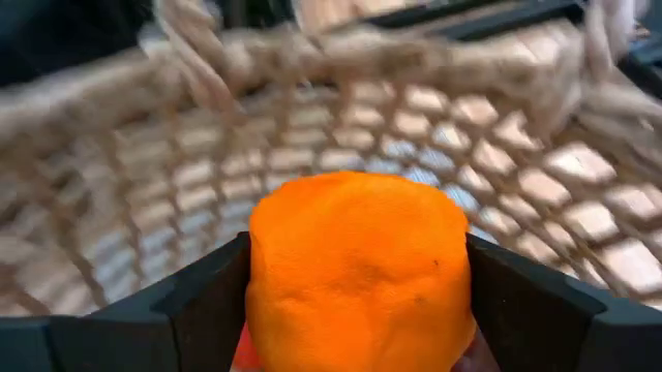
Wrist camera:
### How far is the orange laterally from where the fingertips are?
I'd say 0.003 m to the left.

